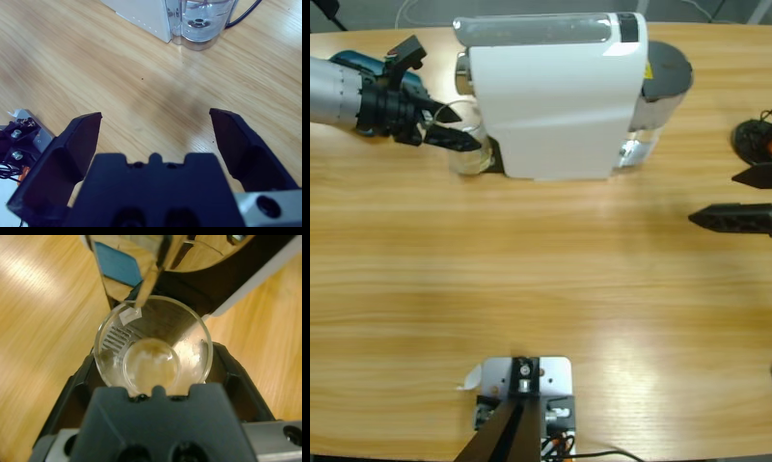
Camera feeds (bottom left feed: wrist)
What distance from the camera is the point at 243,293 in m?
0.07

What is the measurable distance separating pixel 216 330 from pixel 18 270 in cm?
30.9

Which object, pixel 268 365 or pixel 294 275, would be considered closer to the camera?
pixel 268 365

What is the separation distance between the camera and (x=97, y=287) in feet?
0.68

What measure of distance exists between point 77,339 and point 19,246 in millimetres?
178

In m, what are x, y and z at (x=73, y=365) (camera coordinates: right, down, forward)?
(-0.103, 0.010, 0.180)

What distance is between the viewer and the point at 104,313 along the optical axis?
20.1 centimetres

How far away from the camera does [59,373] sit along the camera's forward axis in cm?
17.6

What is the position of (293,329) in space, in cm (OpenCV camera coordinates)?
(25.7, -5.3, 25.3)

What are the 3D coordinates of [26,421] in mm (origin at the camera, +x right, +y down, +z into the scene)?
(-148, 74, 159)

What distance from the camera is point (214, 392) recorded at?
54 mm

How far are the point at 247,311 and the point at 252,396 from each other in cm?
23.1

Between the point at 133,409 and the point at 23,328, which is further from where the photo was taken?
the point at 23,328

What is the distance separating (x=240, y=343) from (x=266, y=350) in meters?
0.05

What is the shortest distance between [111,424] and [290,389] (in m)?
0.30

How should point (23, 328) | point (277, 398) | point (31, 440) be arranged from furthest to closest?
point (277, 398) → point (23, 328) → point (31, 440)

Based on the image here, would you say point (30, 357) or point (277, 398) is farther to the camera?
point (277, 398)

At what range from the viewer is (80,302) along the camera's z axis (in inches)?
7.82

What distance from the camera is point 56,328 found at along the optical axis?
0.19 m

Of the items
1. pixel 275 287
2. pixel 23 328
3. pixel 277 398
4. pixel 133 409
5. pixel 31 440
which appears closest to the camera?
pixel 133 409

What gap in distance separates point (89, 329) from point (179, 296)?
145mm

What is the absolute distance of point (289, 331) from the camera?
0.823 ft

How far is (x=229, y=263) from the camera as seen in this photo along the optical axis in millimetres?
62
